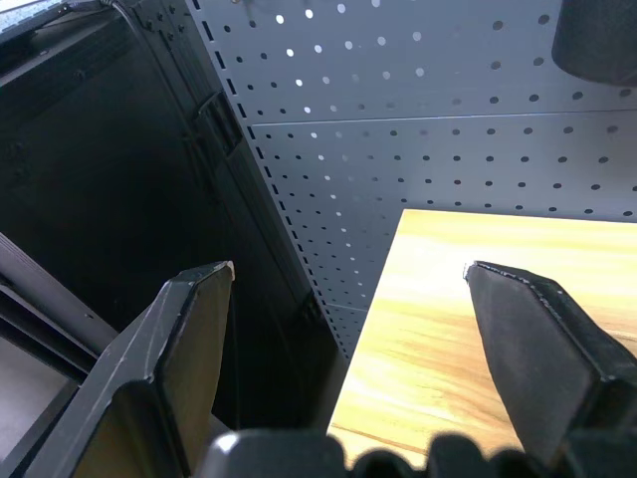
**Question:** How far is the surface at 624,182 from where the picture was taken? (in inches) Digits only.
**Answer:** 11.3

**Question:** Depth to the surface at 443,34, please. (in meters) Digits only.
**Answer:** 0.271

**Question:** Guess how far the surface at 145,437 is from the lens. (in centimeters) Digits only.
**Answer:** 6.4

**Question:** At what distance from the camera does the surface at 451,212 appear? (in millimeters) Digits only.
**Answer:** 381

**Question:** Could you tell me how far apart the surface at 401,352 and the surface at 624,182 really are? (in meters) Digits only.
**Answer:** 0.208

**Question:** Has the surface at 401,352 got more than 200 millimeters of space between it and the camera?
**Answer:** Yes

